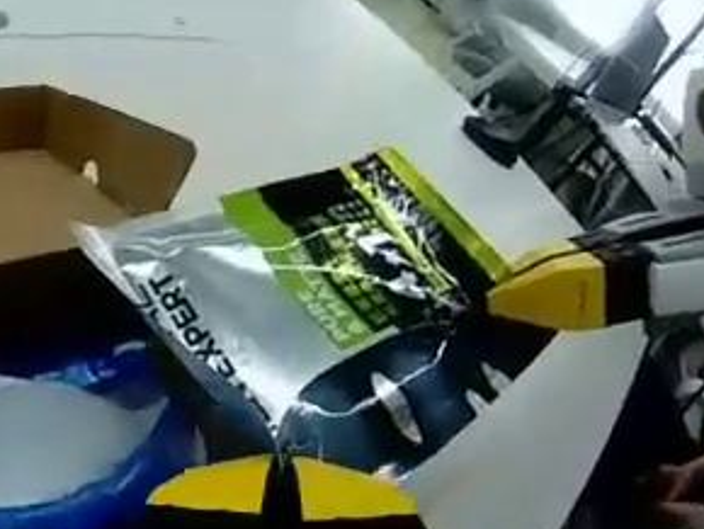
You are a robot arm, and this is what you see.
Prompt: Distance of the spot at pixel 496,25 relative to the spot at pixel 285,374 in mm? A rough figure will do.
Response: 2268

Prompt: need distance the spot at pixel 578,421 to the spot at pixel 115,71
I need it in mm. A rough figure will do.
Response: 520

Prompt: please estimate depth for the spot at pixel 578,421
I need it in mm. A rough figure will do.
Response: 430

